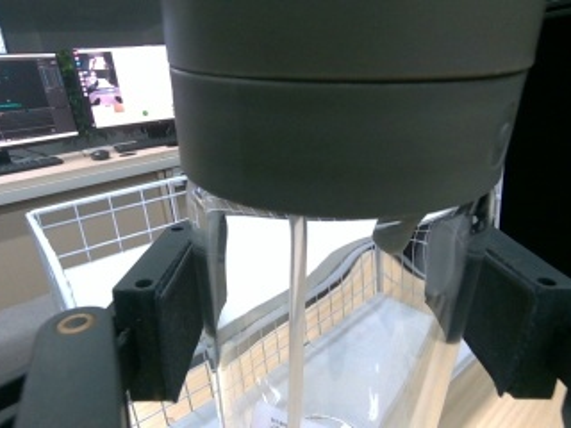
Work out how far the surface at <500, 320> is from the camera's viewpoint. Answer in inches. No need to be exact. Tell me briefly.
Roughly 3 in from the viewpoint.

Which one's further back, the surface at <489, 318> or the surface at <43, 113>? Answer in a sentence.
The surface at <43, 113> sits farther back.

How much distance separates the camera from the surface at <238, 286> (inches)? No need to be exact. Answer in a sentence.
It's roughly 3 in from the lens.

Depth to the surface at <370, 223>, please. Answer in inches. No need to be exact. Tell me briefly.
2 in from the camera.

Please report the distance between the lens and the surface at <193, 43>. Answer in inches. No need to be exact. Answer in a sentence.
Its depth is about 2 in.

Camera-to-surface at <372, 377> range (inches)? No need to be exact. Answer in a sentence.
I'd say 3 in.

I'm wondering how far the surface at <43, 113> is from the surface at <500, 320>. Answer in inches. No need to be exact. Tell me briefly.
approx 74 in

